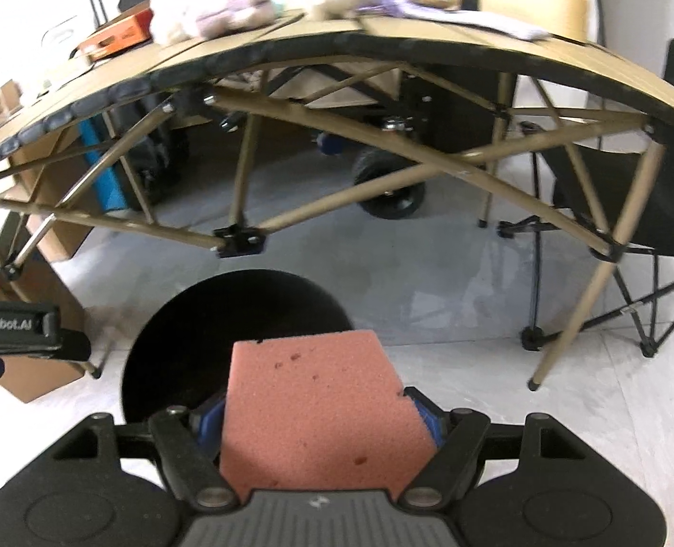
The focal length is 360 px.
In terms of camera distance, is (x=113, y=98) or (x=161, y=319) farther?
(x=161, y=319)

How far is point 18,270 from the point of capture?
36.6 cm

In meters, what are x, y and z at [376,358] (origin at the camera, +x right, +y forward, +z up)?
(0.016, 0.135, -0.033)

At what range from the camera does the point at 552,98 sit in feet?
3.719

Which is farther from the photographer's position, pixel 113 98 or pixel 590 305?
pixel 590 305

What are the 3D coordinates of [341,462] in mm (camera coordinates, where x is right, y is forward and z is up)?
(2, 87, -52)

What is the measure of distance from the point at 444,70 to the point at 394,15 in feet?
1.794

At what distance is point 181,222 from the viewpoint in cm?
91.5

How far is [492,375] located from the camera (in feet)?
1.777

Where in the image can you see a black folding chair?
(669, 204)

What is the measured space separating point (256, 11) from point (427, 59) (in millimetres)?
160

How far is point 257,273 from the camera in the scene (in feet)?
1.154

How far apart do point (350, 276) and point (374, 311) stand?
0.101 m

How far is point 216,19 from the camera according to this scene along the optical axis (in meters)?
0.201

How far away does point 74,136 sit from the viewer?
2.547ft

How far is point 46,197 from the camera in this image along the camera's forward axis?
2.433 feet

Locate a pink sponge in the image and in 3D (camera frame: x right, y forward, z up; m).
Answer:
(319, 409), at (-0.005, 0.108, -0.043)

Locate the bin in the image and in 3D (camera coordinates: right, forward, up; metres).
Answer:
(205, 327), at (-0.146, 0.374, -0.059)

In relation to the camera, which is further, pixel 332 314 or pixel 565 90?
pixel 565 90

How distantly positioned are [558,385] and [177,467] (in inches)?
25.00
